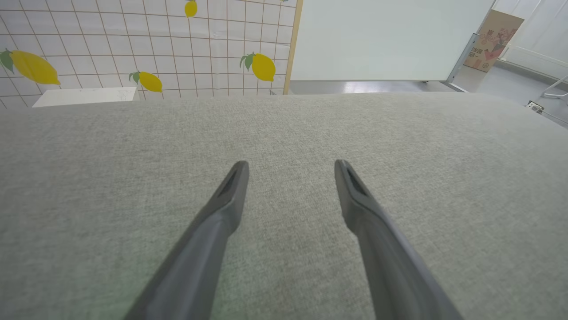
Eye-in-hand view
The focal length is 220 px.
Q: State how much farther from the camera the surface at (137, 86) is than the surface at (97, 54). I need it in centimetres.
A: 8.1 centimetres
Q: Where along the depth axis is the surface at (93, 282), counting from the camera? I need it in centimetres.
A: 7.5 centimetres
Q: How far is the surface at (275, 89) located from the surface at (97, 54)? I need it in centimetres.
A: 51.5 centimetres
